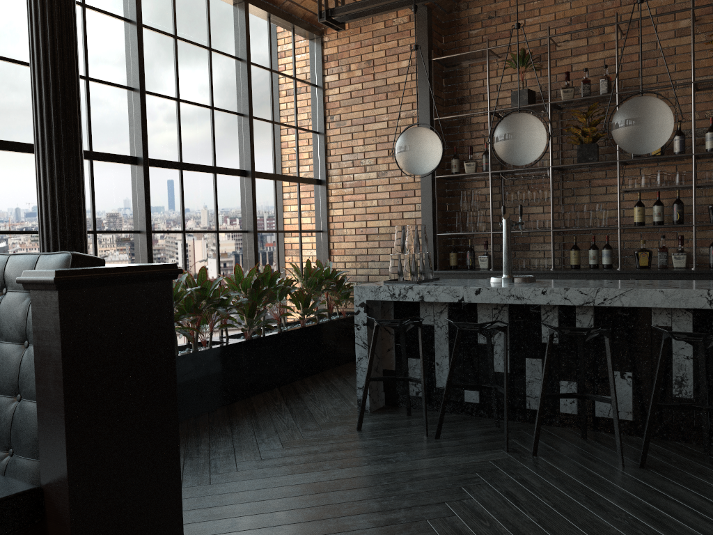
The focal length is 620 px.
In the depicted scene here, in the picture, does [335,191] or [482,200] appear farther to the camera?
[335,191]

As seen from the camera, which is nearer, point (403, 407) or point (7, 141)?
point (7, 141)

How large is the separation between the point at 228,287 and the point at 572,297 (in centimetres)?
252

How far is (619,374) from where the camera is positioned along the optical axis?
3677 millimetres

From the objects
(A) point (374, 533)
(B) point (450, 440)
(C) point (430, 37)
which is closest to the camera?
(A) point (374, 533)

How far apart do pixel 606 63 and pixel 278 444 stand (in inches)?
174

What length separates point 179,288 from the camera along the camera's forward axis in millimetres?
4470

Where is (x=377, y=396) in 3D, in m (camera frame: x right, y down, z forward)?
(0.15, 0.92, 4.44)

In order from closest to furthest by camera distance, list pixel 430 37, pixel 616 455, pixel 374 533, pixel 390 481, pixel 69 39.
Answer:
pixel 374 533, pixel 69 39, pixel 390 481, pixel 616 455, pixel 430 37

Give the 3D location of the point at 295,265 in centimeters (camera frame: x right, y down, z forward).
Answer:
(-57, -2, 580)

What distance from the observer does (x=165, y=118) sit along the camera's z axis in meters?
4.92

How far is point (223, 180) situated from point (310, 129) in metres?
1.52

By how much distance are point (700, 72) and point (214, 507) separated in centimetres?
510

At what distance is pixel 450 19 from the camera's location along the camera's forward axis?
635 centimetres

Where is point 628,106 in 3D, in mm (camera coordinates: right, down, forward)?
(1582, -934, 3593)

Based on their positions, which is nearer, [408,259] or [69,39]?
[69,39]

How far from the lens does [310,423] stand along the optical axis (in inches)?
163

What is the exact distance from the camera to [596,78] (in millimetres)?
5658

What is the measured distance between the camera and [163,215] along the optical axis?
16.1 feet

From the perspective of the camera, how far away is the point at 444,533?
99.7 inches

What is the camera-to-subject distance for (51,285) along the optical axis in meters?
1.78

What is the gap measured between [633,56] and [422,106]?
6.36 ft

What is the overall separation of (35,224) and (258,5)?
3038mm
